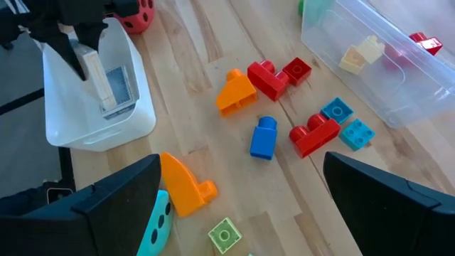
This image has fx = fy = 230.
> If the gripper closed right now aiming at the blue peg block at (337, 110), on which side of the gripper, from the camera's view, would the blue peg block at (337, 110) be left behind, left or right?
right
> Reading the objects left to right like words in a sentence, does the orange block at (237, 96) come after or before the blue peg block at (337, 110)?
before
